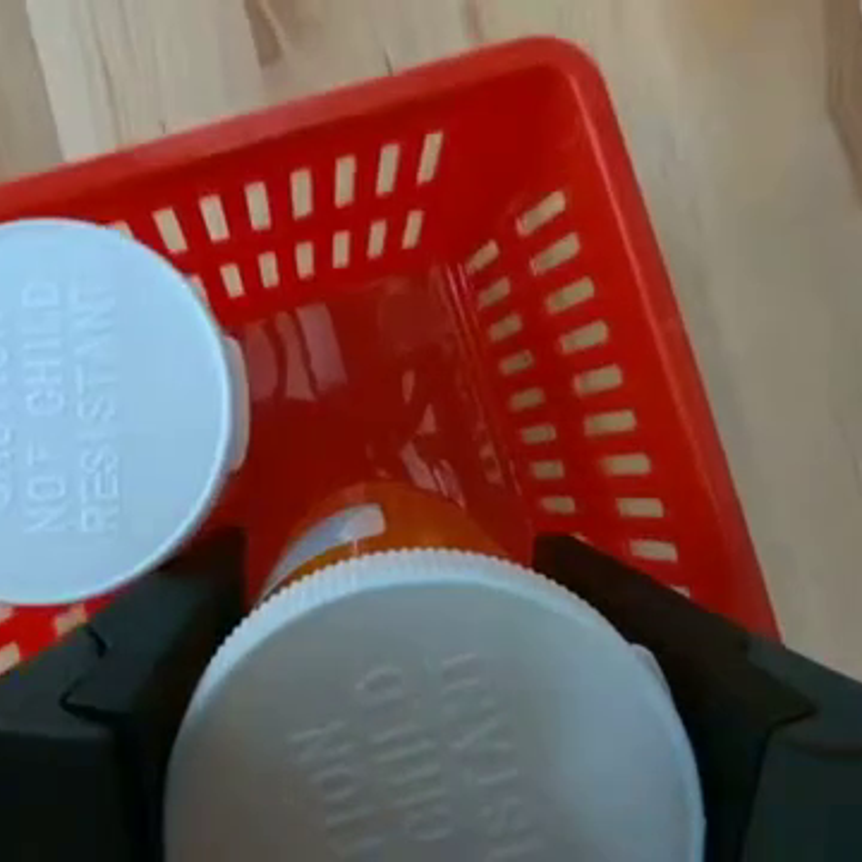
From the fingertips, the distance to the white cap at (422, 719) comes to 0.046 m.
